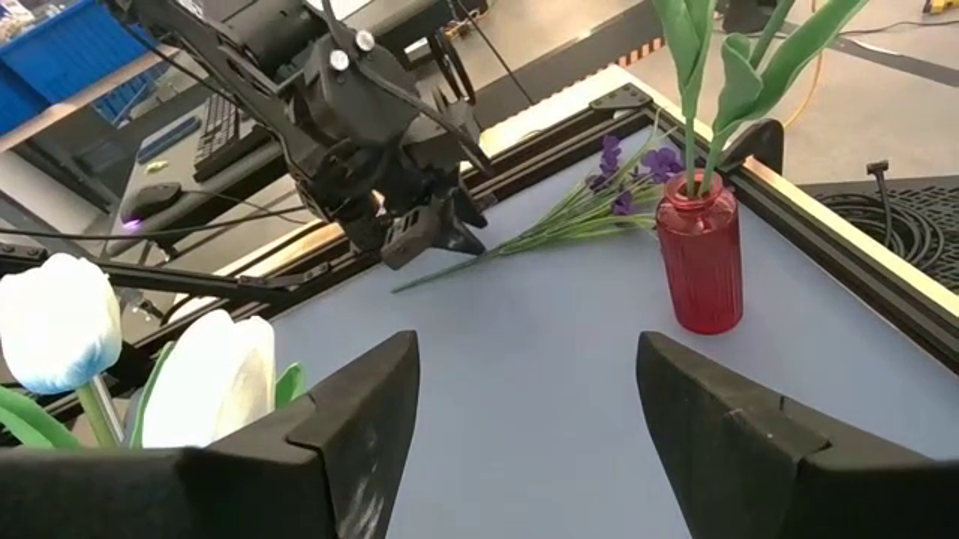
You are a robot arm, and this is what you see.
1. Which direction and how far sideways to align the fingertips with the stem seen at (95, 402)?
16.3 centimeters left
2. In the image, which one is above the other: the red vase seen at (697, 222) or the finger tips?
the red vase seen at (697, 222)
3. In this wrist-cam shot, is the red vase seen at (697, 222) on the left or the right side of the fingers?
right
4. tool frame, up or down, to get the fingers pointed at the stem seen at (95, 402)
down
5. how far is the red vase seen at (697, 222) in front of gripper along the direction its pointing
~20.5 centimeters
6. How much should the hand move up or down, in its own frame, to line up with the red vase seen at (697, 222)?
2.3 centimeters down
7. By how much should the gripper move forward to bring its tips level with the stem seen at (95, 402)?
~6.1 centimeters
